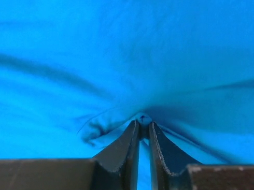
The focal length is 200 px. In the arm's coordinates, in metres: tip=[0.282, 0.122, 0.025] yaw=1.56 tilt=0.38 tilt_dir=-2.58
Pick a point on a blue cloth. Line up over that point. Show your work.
Blue cloth: at (143, 120)
Where the gripper would land: (145, 121)
Gap right in the image ≈ -0.002 m
Gap up in the image ≈ -0.001 m
Image right, in the arm's axes = (cos(yaw), sin(yaw)) = (cos(1.56), sin(1.56)) = (0.011, 1.000)
Image up, in the arm's axes = (-sin(yaw), cos(yaw)) = (-1.000, 0.011)
Move = gap right × image right + gap up × image up = -0.002 × (0.011, 1.000) + (-0.001) × (-1.000, 0.011) = (0.001, -0.002) m
New position = tip + move = (0.282, 0.122) + (0.001, -0.002) = (0.283, 0.120) m
Length of the move = √(0.001² + (-0.002)²) = 0.002 m
Lined up before the move (within 0.02 m)? 0.002 < 0.02, so yes
